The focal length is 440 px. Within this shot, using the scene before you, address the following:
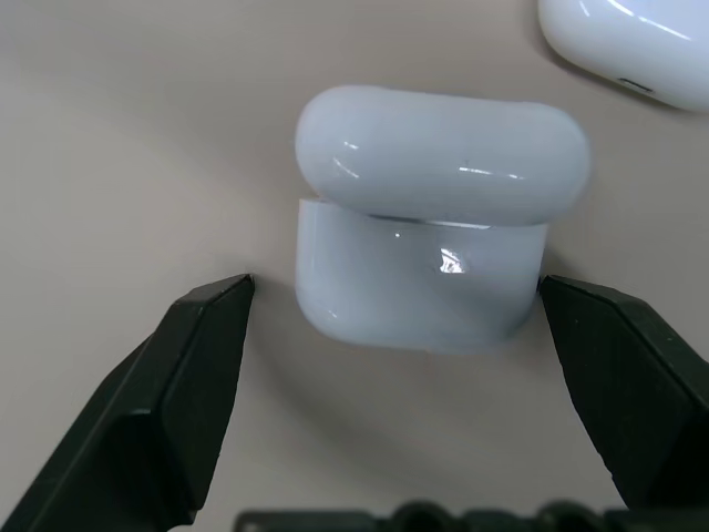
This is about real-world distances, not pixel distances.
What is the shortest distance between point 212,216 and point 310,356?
39 mm

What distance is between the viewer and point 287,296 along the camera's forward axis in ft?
0.332

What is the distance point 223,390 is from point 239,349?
12 millimetres

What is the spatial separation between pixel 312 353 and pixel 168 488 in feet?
0.143

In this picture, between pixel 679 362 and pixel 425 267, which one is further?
pixel 425 267

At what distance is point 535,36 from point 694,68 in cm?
3.0

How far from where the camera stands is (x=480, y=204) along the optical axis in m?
0.074

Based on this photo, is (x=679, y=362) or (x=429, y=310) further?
(x=429, y=310)

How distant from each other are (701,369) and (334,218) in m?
0.062

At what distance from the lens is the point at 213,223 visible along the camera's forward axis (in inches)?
3.84

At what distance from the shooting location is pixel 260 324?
0.102 metres

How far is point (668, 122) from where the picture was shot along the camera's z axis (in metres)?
0.095

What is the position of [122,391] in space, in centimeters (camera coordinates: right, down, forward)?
(-3.2, 1.7, 6.1)

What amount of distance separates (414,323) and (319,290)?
0.020 metres

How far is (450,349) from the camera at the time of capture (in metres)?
0.088

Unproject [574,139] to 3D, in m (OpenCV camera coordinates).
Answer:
(0.037, -0.022, 0.073)

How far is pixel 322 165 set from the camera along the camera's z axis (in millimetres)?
73

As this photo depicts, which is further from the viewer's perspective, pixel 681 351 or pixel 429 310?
pixel 429 310

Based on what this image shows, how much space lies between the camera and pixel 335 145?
71mm

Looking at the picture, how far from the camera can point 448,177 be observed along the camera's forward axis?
7.1cm

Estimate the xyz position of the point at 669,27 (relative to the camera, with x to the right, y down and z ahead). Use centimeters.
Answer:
(5.7, -4.4, 7.8)
